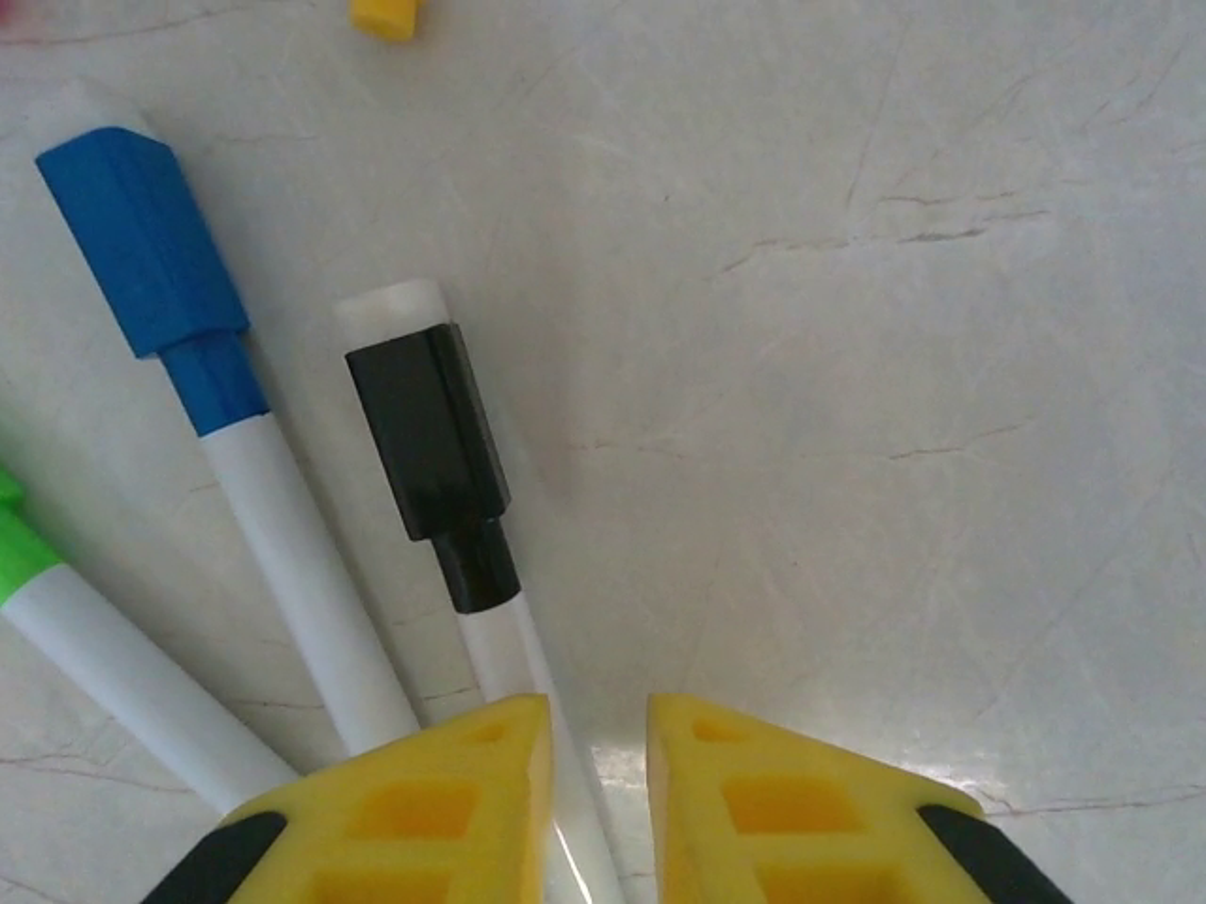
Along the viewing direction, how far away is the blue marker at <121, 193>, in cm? 8.2
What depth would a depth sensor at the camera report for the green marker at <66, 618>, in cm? 9.4
